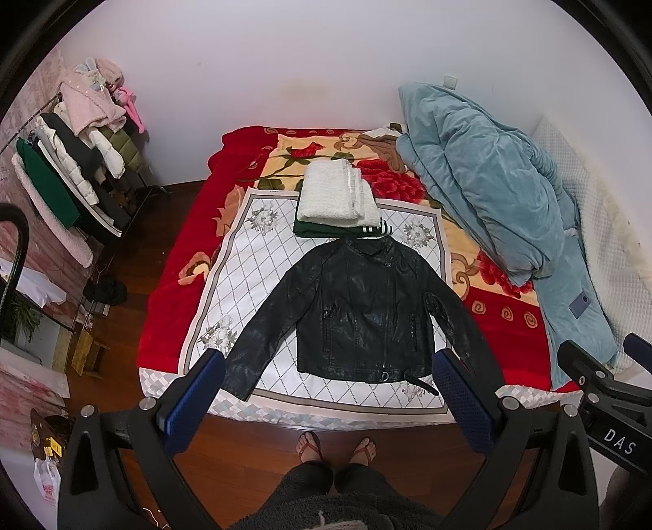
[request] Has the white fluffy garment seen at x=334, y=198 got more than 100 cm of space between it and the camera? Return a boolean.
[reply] False
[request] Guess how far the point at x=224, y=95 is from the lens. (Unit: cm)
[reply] Approximately 108.0 cm.
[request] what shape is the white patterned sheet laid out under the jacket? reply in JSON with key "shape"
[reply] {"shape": "rectangular"}
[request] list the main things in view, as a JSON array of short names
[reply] ["black jacket", "bed", "folded white garment", "folded green garment", "blue quilt", "red floral blanket", "white diamond-pattern sheet", "clothes rack", "small wooden stool", "person's feet in sandals", "gripper arms"]
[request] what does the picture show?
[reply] A black jacket is spread out on a bed next to folded white and green clothes, with a bunched-up blue quilt on the right and a loaded clothes rack on the left.
